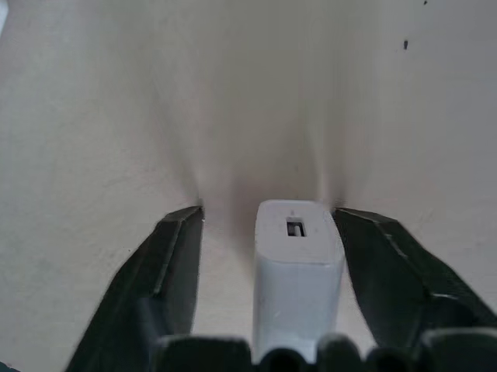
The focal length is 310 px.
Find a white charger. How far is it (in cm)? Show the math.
Position in the image: (299, 248)
Opposite edges: (255, 280), (339, 282)
Apparent size = sqrt((339 - 255)^2 + (282 - 280)^2) = 84 px
Physical size: about 2.1 cm
Depth = focal length * physical size / apparent size = 310 * 2.1 / 84 = 7.8 cm
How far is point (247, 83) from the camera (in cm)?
9.4
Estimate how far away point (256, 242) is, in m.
0.082
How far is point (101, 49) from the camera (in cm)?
9.4
